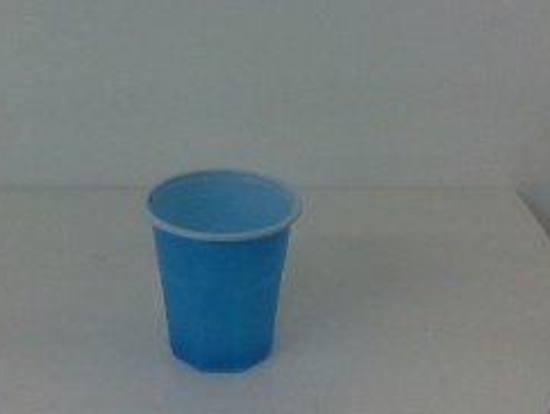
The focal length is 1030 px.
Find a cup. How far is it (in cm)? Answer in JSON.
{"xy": [219, 267], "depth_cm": 45.0}
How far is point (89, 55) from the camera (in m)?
0.642
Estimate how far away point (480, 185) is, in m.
0.682
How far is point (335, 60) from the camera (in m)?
0.649
